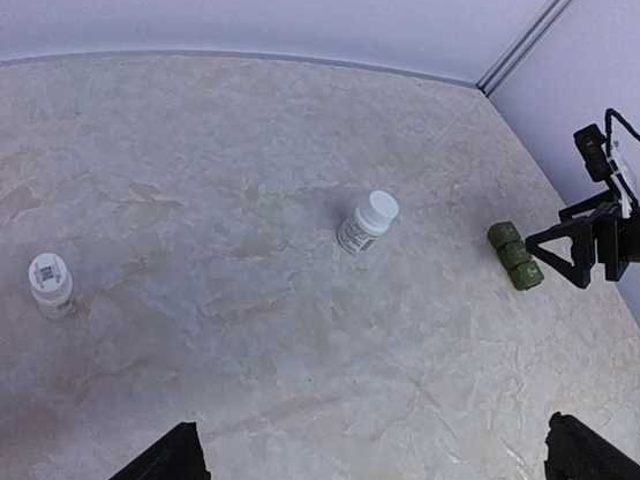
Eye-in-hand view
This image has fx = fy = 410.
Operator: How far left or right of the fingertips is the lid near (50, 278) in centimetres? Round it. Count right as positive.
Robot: -19
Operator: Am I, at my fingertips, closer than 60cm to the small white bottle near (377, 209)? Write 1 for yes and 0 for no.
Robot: 1
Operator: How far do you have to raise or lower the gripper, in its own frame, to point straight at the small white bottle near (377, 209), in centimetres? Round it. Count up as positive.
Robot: -3
